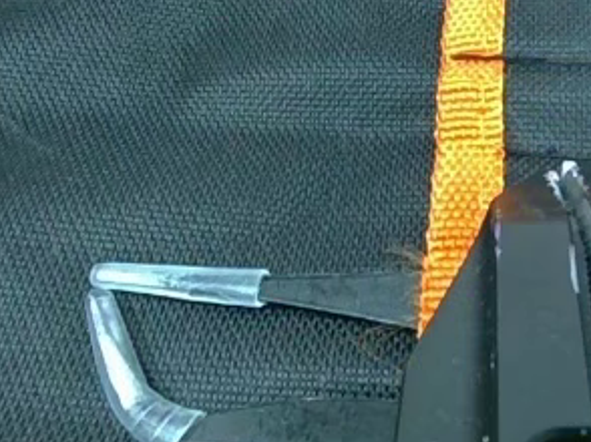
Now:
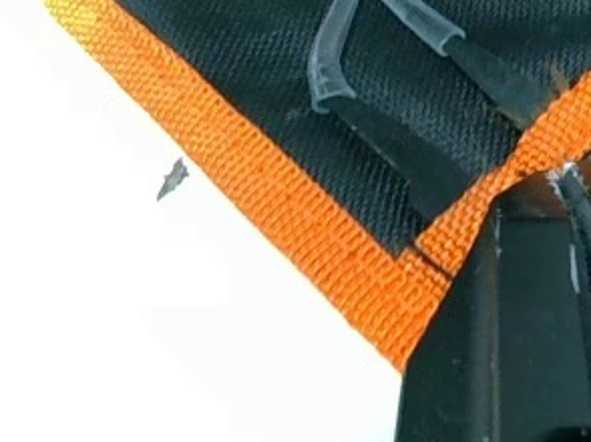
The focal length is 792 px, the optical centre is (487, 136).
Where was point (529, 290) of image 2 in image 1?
on the gripper
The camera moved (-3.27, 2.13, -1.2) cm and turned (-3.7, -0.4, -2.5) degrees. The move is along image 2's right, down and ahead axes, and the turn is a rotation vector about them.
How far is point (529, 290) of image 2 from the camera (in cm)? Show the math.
Match in image 1: it moves with the camera, so can't triangulate
Estimated depth: about 6.7 cm
